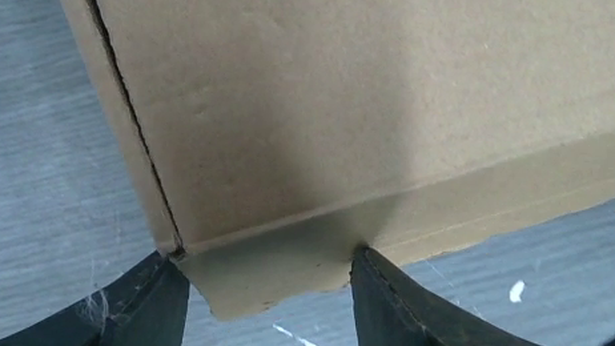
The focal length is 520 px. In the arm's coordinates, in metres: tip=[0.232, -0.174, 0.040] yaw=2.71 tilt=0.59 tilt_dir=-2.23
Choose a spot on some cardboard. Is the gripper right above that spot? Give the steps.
Cardboard: at (422, 63)
Where the gripper would land: (265, 250)
Offset right in the picture ~ 0.035 m
Offset up in the picture ~ 0.053 m
Picture right, in the arm's axes = (cos(yaw), sin(yaw)) = (cos(2.71), sin(2.71)) = (-0.908, 0.418)
Picture up, in the arm's axes = (-sin(yaw), cos(yaw)) = (-0.418, -0.908)
Move = offset right * picture right + offset up * picture up = 0.035 * (-0.908, 0.418) + 0.053 * (-0.418, -0.908) = (-0.054, -0.033) m
Goal = tip + move = (0.232, -0.174) + (-0.054, -0.033) = (0.178, -0.207) m
Length of the move = sqrt((-0.054)**2 + (-0.033)**2) = 0.063 m
Lined up (within 0.02 m)? 0.063 >= 0.02, so no
